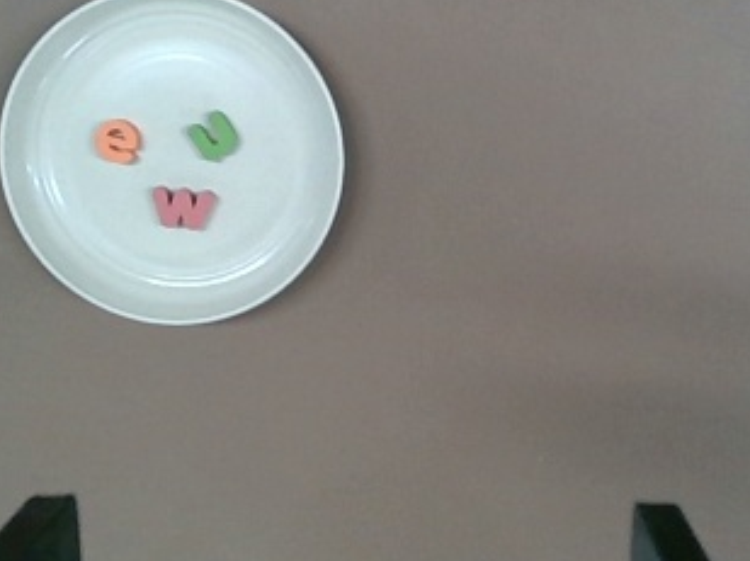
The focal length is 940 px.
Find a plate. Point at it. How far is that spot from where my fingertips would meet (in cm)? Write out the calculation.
Where the fingertips would meet: pixel (364, 523), depth ≈ 16.4 cm
Plate: pixel (168, 127), depth ≈ 55.8 cm
Forward = object depth − fingertip depth = 55.8 − 16.4 = 39.4 cm
Right of the fingertips ≈ -14.2 cm
Down from the fingertips ≈ -9.2 cm
Straight-line distance = √(forward² + right² + down²) = √(39.4² + (-14.2)² + (-9.2)²) = 42.9 cm
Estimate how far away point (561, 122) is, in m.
0.571
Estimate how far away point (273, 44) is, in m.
0.540
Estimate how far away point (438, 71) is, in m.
0.564
